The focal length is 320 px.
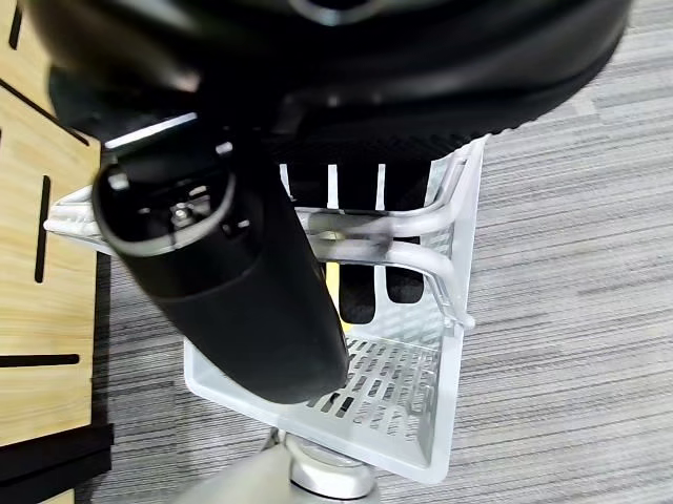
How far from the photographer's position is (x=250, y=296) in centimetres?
6.6

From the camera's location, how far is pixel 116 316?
69.4 cm

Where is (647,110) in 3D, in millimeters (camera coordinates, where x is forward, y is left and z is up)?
(678, -680, 332)

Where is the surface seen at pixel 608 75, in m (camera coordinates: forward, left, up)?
(0.711, -0.622, 0.428)

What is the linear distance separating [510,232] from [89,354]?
33.49 inches

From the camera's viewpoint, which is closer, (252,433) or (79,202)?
(79,202)

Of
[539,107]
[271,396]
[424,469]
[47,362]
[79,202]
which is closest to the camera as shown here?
[539,107]

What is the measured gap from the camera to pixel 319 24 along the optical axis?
4.3 cm

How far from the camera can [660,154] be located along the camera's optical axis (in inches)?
25.53

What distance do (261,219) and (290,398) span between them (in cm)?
6.1

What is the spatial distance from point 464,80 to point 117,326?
824 mm

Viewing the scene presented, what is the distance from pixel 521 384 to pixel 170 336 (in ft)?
2.273

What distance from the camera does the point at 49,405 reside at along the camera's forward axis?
50.1 cm

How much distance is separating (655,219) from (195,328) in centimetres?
86.4

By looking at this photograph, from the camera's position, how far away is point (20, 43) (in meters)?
0.576

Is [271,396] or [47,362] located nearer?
[271,396]

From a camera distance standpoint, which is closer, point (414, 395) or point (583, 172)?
point (414, 395)

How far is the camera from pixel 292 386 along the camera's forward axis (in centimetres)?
9.2

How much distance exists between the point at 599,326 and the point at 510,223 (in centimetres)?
24.5

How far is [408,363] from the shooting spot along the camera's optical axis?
437 millimetres

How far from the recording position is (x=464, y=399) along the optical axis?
0.575 meters

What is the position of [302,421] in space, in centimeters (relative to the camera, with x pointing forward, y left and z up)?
(27.2, 2.8, -13.7)

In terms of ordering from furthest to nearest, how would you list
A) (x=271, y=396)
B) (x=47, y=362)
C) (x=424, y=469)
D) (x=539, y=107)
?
(x=47, y=362)
(x=424, y=469)
(x=271, y=396)
(x=539, y=107)
